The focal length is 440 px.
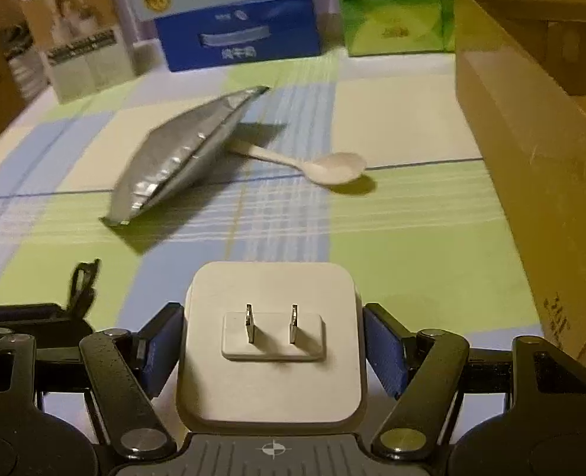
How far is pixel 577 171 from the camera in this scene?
0.560 ft

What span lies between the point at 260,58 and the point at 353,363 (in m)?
0.531

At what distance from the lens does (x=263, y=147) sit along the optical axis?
417 millimetres

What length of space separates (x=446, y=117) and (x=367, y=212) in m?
0.157

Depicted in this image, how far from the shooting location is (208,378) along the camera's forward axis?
0.376ft

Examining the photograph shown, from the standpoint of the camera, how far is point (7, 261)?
13.80 inches

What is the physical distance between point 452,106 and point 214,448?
436mm

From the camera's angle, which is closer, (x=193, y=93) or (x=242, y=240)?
(x=242, y=240)

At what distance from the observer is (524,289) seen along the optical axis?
25.5 centimetres

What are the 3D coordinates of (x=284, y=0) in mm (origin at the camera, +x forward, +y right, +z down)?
(506, -9, -300)

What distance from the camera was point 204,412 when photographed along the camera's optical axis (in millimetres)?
109

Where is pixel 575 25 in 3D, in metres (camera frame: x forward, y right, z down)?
(0.344, 0.290, -0.207)

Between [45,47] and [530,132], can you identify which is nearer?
[530,132]

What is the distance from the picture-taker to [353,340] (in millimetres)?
122

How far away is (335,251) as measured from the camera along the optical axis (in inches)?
12.14

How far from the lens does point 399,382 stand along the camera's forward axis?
0.100 m

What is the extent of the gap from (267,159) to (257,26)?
0.810 feet

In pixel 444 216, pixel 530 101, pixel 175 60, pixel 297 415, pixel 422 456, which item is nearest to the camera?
pixel 422 456

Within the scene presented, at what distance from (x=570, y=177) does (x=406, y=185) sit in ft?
0.570

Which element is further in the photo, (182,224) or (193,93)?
(193,93)

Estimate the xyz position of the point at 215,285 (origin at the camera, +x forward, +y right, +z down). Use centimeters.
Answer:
(13.2, -2.3, 1.4)

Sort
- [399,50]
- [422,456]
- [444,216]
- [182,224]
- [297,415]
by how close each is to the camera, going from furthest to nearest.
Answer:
[399,50] → [182,224] → [444,216] → [297,415] → [422,456]

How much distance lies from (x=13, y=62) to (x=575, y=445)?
5.500ft
